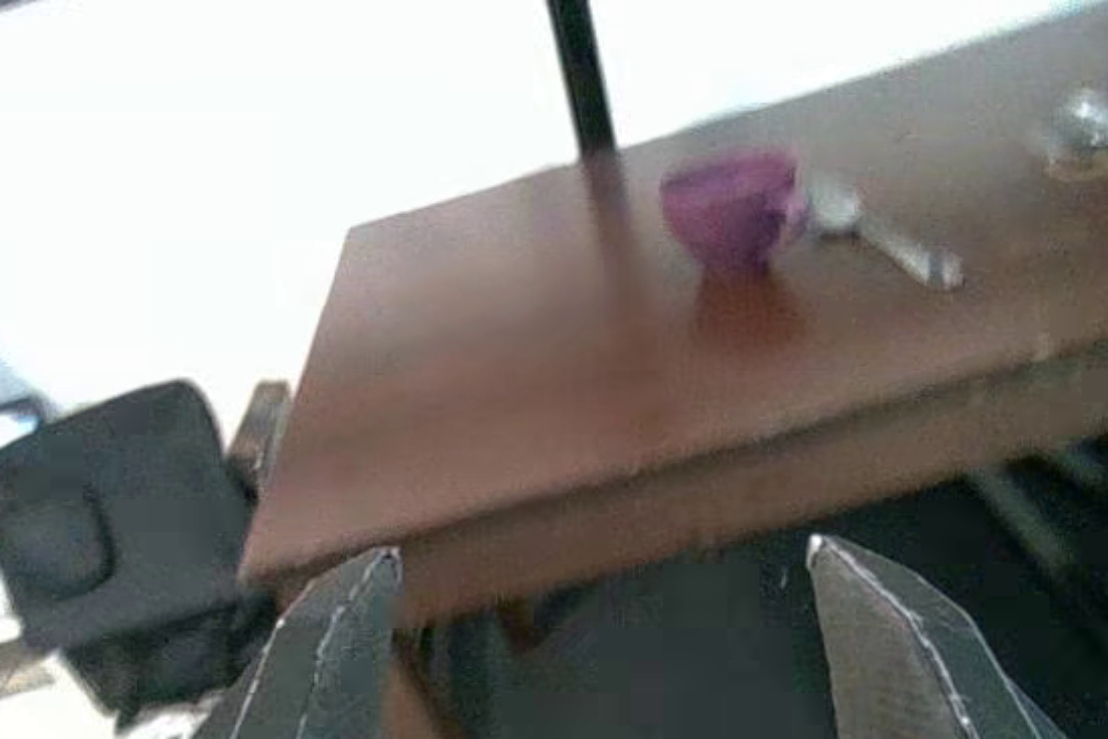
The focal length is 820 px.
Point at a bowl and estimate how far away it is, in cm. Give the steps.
Location: (728, 234)
Edge pixels: (672, 231), (804, 197)
Size in pixels = √((804 − 672)² + (231 − 197)²) = 136 px
Actual size ≈ 9.0 cm
Depth = focal length × actual size ÷ size in pixels = 820 × 9.0 ÷ 136 = 54.3 cm
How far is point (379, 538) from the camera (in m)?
0.437
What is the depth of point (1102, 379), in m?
0.424
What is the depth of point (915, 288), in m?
0.493
